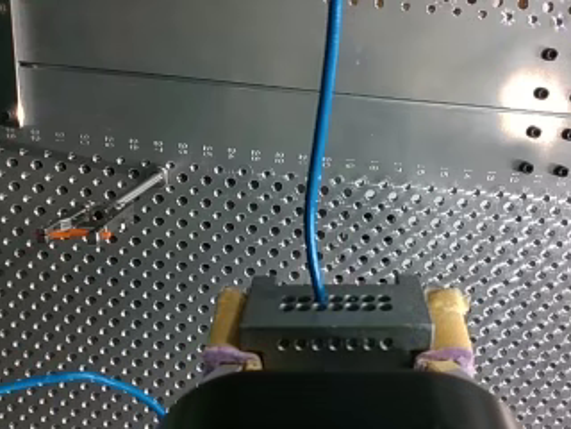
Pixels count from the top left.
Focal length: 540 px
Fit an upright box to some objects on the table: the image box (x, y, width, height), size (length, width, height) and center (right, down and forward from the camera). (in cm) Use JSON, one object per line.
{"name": "metal tool with orange tip", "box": [36, 168, 134, 77], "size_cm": [5.8, 1.9, 16.2], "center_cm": [-10.2, -1.4, 38.5]}

